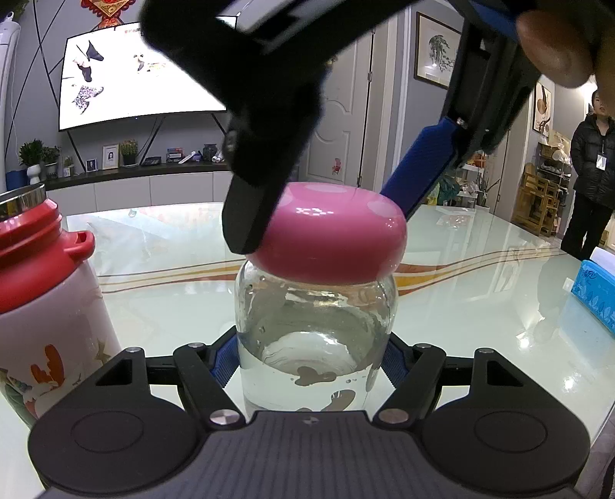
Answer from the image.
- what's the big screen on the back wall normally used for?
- watching tv or videos
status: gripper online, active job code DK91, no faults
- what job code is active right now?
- DK91
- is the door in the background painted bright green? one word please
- no
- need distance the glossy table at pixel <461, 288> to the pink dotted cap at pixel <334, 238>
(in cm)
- ~31.6 cm.
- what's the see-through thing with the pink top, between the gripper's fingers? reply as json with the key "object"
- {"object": "glass jar"}
